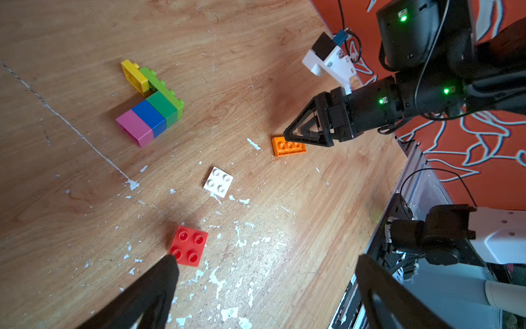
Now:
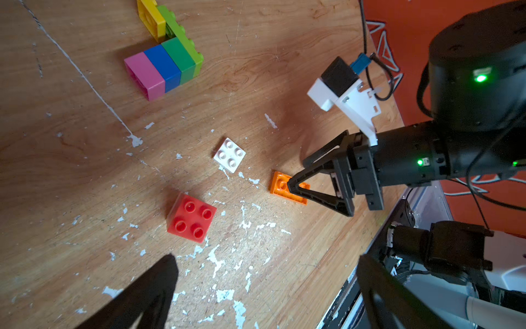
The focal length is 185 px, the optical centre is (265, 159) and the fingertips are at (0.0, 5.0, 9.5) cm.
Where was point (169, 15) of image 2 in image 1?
[150, 73]
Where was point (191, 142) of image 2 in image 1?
[182, 177]
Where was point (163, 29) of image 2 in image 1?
[146, 85]
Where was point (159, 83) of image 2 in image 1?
[147, 132]
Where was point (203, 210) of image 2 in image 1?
[196, 236]
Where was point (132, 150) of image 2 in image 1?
[130, 193]
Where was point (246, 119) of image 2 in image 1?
[231, 146]
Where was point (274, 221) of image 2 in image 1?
[269, 235]
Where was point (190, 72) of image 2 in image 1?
[174, 117]
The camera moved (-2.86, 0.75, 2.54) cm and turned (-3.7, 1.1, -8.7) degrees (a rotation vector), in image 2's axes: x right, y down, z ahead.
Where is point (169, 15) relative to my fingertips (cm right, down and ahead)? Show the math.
In image 1: (150, 73)
Lens distortion: small, but non-square pixels can throw off triangulation
Depth by eye ≈ 19.7 cm
Right of the camera ≈ -10.3 cm
Down from the camera ≈ -14.4 cm
Offset = (right, down, depth) − fingertips = (-10.3, -14.4, 19.7) − (0.0, 5.0, 9.5) = (-10.3, -19.4, 10.2) cm
Would the fingertips close on that exact spot? no
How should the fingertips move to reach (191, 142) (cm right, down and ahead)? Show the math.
In image 1: (182, 177)
Lens distortion: small
With the camera's turn undone = (182, 177) rotated by (3.7, -1.1, 8.7) degrees = (177, 152)
Shift in x = 177 − 191 = -14 px
Pixels from centre = 177 − 265 = -88 px
Depth = (focal length × move right − pixels from centre × move ahead) / shift = (185 × (-2.86) − (-88) × 2.54) / (-14) = (-529.1 − (-223.52)) / (-14) = -305.58 / (-14) = 21.8 cm
Right of the camera ≈ -8.8 cm
Down from the camera ≈ -1.8 cm
Offset = (right, down, depth) − fingertips = (-8.8, -1.8, 21.8) − (0.0, 5.0, 9.5) = (-8.8, -6.8, 12.3) cm
Would the fingertips close on that exact spot? no
